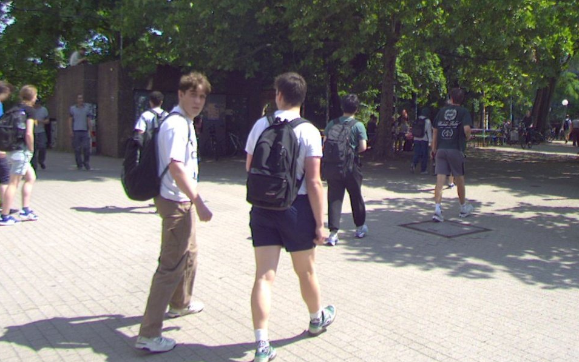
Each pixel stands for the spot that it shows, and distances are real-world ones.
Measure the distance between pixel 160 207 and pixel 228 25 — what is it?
14001 mm

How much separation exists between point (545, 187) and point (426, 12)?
14.2ft

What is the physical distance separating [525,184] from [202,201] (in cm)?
981

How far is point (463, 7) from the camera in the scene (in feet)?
40.3

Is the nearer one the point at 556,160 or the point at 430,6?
the point at 430,6

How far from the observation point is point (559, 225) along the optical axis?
8.22m

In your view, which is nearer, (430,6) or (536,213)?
(536,213)

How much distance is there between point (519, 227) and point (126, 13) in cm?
1506

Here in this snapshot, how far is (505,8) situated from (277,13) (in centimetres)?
710

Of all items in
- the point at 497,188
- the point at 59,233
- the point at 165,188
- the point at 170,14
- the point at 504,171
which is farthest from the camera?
the point at 170,14

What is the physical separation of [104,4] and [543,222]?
19528mm

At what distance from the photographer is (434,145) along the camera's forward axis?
8.71 m

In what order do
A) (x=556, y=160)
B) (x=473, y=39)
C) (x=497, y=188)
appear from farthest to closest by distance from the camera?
(x=556, y=160)
(x=473, y=39)
(x=497, y=188)

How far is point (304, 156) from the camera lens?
376 centimetres

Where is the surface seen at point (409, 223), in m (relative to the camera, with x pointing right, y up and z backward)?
(1.64, -0.55, -8.21)

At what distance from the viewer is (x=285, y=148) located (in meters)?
3.59

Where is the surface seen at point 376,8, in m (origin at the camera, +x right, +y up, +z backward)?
(1.87, 3.58, -12.67)

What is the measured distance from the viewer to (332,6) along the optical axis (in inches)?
520

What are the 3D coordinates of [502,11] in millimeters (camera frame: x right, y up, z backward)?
(4574, 3476, -12425)

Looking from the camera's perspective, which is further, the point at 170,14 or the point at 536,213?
the point at 170,14

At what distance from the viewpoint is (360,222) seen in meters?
7.37

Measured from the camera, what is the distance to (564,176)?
45.5 feet

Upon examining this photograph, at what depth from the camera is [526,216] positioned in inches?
350
